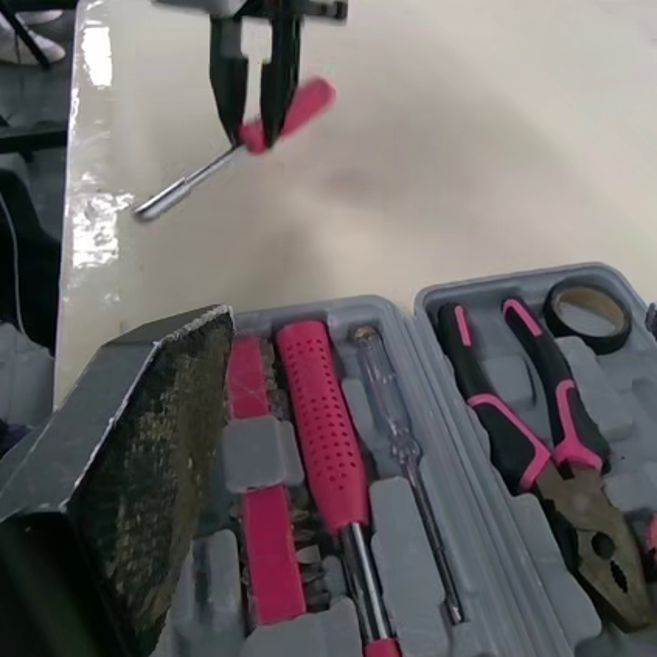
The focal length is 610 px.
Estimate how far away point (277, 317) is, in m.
0.281
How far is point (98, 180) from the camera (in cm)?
38.9
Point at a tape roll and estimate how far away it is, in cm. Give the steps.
Pixel: (581, 309)
Edges: (546, 297), (629, 332)
Apparent size = sqrt((629 - 546)^2 + (332 - 297)^2) = 90 px
Actual size ≈ 4.3 cm
Depth = focal length * actual size / apparent size = 610 * 4.3 / 90 = 29.1 cm
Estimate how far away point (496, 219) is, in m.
0.383
